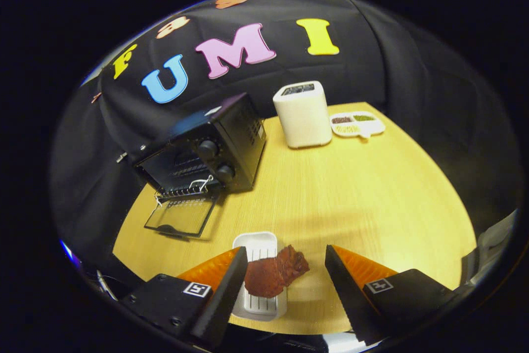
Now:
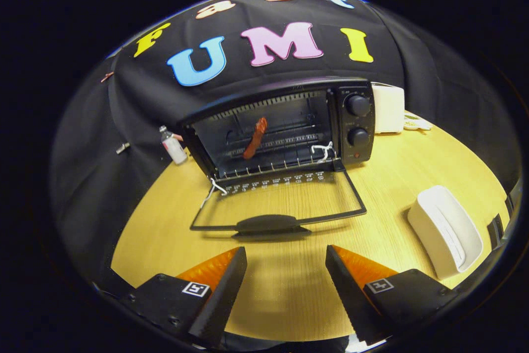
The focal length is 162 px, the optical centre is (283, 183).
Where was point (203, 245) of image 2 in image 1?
[154, 238]
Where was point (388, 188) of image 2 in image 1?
[255, 215]
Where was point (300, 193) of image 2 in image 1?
[200, 210]
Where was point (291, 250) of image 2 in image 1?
[181, 247]
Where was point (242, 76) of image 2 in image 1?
[203, 90]
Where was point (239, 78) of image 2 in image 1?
[202, 92]
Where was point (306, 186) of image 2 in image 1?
[205, 205]
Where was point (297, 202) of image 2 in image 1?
[196, 216]
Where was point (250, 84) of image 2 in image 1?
[212, 96]
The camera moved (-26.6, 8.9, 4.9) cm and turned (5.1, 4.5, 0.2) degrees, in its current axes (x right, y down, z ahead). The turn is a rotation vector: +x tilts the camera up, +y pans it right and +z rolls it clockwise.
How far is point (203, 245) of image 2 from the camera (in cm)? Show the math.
Match in image 1: (154, 238)
Lens distortion: too large to triangulate
Estimated depth ≈ 23.8 cm
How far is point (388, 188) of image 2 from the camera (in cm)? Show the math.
Match in image 1: (255, 215)
Lens distortion: too large to triangulate
Estimated depth ≈ 24.7 cm
